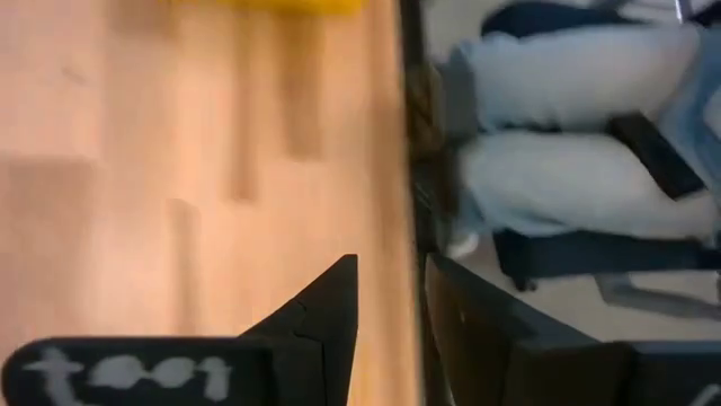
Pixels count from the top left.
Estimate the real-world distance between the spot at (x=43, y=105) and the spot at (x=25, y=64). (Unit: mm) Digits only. 25
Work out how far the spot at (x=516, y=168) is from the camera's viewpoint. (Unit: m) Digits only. 0.544
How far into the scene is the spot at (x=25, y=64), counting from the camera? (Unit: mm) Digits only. 206
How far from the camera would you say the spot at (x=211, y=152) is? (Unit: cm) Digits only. 22.2
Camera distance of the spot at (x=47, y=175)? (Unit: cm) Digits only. 20.2
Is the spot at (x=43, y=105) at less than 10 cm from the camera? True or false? False
